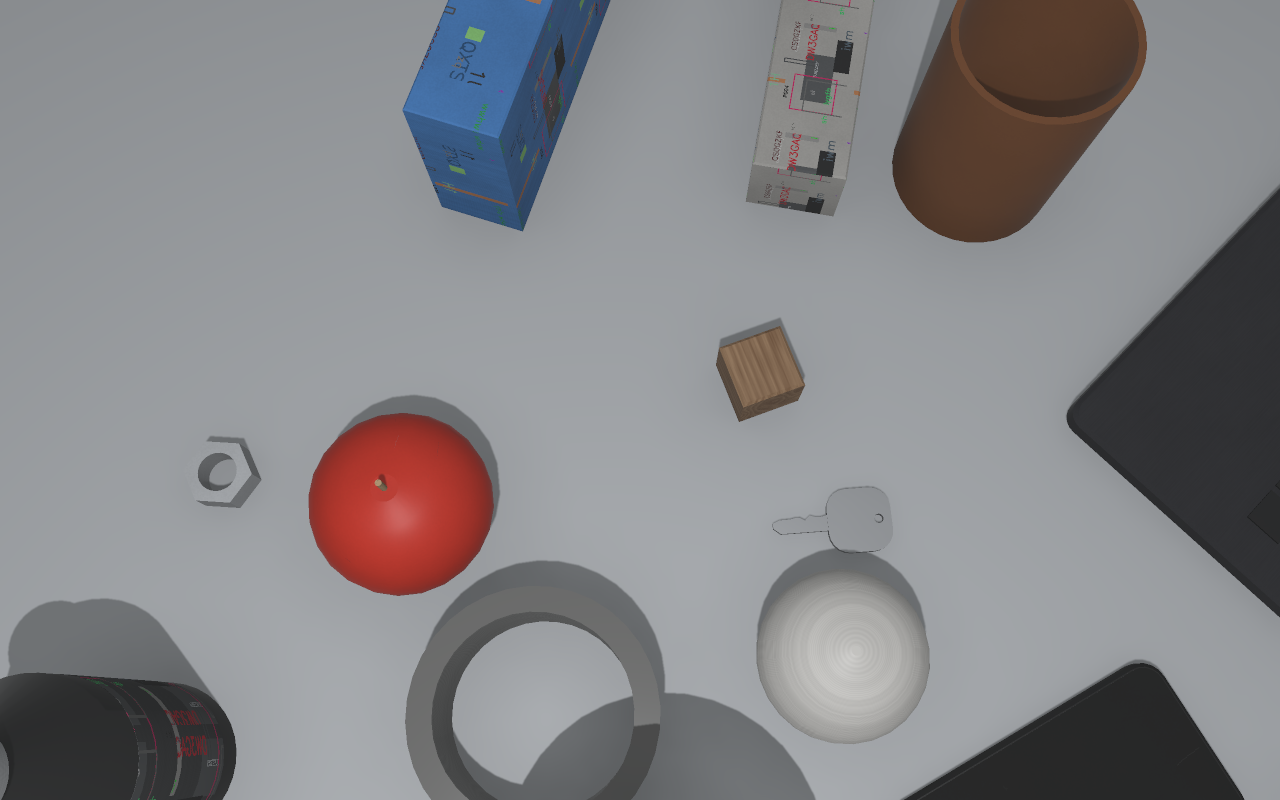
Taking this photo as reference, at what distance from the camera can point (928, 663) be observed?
0.450 m

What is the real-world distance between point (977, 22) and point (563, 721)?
0.334m

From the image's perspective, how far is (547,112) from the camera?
52.2cm

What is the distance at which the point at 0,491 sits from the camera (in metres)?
0.518

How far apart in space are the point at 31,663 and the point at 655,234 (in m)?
0.325

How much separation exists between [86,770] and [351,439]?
0.149 metres

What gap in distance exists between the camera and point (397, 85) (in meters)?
0.567

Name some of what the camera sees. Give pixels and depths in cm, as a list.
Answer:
- ball [843, 656]: 43.2 cm

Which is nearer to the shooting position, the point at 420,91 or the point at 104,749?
the point at 104,749

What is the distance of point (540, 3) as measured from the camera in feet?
1.551

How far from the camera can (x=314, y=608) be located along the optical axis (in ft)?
1.652

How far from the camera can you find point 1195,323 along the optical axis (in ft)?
1.707

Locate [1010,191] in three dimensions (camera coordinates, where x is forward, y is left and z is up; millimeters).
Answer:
(491, -153, 86)

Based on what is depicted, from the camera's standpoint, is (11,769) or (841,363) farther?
(841,363)

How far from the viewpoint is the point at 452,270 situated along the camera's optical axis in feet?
1.779

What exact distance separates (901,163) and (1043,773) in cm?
26.6

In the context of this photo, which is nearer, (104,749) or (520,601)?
(104,749)

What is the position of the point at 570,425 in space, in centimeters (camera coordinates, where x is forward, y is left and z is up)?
(52.3, 3.1, -1.1)
